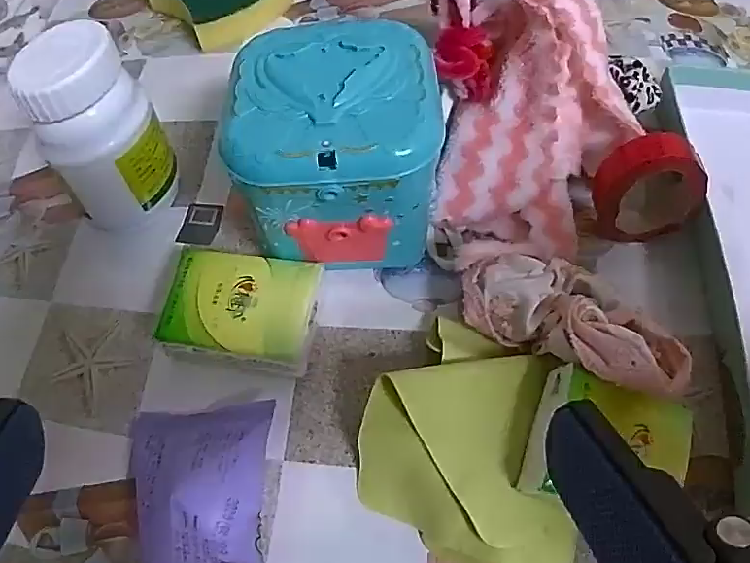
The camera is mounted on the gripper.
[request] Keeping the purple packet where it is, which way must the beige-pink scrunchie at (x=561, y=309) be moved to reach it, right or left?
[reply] Left.
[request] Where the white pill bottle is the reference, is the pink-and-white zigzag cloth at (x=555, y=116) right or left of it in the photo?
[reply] Right.
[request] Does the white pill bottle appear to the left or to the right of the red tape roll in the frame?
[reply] Left.
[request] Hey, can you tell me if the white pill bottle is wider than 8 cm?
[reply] No.
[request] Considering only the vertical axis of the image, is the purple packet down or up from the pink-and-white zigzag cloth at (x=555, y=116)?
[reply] Down.
